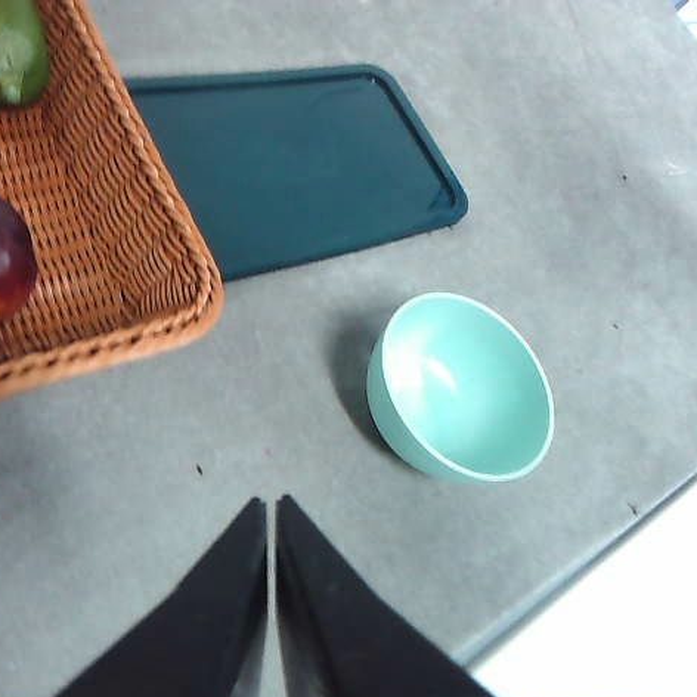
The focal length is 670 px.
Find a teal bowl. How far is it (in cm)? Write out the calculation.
Location: (462, 389)
Edge pixels: (366, 387), (550, 387)
Size in the image = 550 − 366 = 184 px
Physical size ≈ 12.1 cm
Depth = focal length × physical size ÷ size in the image = 670 × 12.1 ÷ 184 = 44.1 cm
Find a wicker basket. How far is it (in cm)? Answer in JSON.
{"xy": [120, 235], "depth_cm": 38.7}
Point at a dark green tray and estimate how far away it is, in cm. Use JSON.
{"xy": [291, 163], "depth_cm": 50.2}
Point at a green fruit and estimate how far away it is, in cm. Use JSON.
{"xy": [3, 46], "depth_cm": 37.4}
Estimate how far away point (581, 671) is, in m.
0.41
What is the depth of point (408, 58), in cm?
62.6
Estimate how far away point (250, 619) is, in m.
0.10
